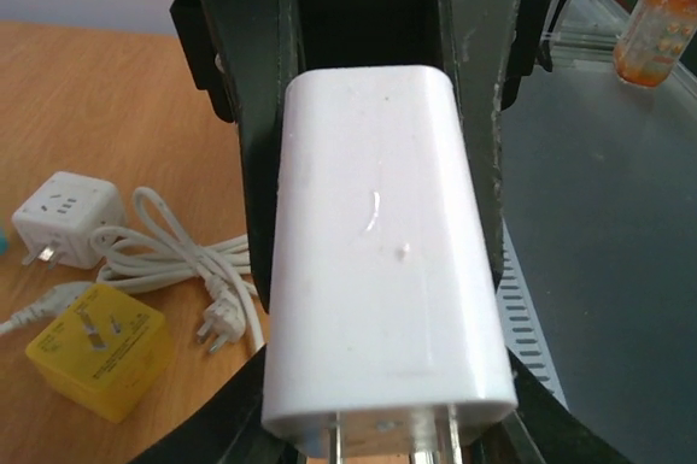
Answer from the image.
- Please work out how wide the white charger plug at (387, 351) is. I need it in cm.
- 2.7 cm
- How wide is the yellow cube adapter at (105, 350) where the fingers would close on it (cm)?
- 7.7 cm
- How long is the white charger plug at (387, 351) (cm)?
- 5.9 cm
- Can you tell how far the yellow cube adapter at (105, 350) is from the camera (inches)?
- 11.7 in
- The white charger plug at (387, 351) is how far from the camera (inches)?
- 2.0 in
